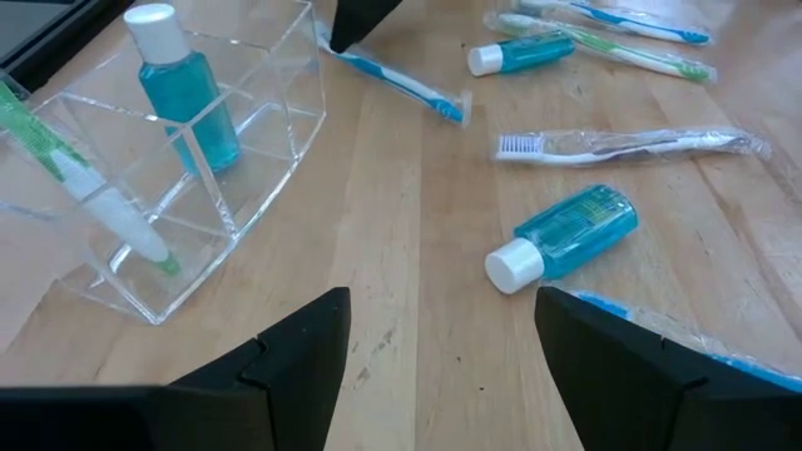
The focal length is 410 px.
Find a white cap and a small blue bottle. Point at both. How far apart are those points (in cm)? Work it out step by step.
White cap: pixel (514, 262), depth: about 19.7 cm
Small blue bottle: pixel (572, 231), depth: about 21.0 cm
Gap in the image plane: about 3.7 cm
Depth gap = 21.0 - 19.7 = 1.3 cm
Total distance = sqrt(gap in the image plane^2 + depth gap^2) = sqrt(3.7^2 + 1.3^2) = 3.9 cm
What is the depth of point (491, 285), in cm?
21.2
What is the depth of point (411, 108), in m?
0.306
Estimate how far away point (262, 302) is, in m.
0.203
